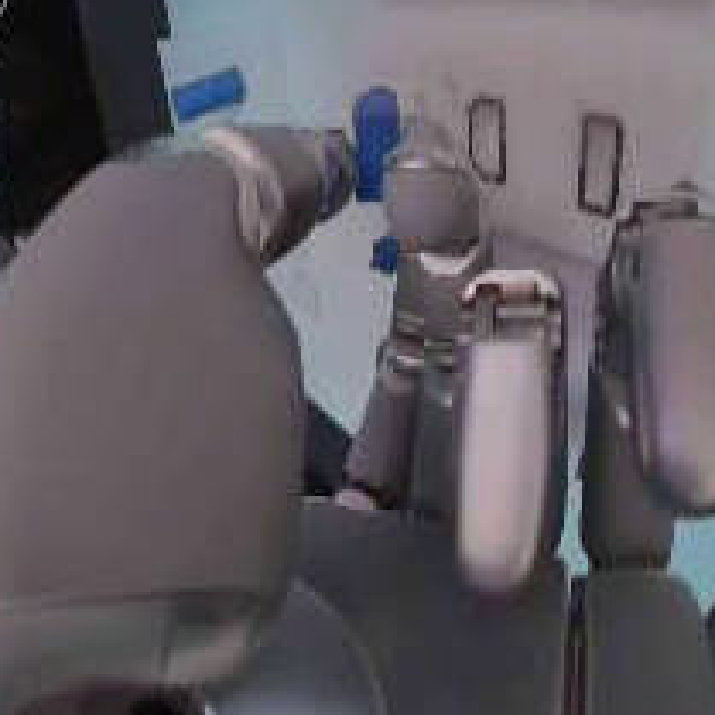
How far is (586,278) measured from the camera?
13.7 centimetres

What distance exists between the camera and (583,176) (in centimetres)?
12.0

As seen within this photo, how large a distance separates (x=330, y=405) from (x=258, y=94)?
0.17 m

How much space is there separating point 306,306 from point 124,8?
0.27 metres

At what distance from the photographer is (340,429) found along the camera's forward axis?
0.34m

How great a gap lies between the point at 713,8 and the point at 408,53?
0.10m

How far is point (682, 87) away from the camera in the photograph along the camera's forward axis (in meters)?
0.09

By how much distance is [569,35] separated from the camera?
106 mm

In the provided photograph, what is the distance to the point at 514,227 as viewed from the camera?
0.476 feet

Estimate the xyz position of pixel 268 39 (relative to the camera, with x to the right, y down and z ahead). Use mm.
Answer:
(-42, -121, 195)

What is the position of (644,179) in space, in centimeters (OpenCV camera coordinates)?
(7.8, -3.5, 10.8)

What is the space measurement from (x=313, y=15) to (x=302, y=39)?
0.01 metres

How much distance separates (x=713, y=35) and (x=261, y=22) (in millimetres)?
189

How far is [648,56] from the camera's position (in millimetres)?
94

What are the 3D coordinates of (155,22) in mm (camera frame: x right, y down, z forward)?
(-148, -192, 278)

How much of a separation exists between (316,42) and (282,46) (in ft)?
0.08

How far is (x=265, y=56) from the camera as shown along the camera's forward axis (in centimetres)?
20.2

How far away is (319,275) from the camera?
0.26m

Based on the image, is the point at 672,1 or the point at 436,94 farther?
the point at 436,94
